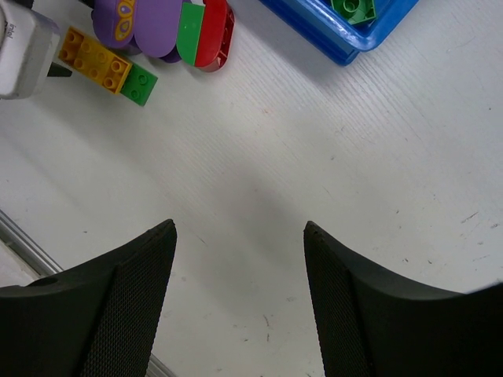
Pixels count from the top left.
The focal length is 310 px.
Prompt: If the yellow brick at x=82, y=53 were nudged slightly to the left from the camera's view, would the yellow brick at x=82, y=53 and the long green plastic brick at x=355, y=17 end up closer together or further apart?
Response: Further apart.

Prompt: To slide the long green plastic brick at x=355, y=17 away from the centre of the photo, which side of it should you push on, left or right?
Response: Left.

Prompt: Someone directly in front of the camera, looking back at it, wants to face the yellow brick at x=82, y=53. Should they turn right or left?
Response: Right.

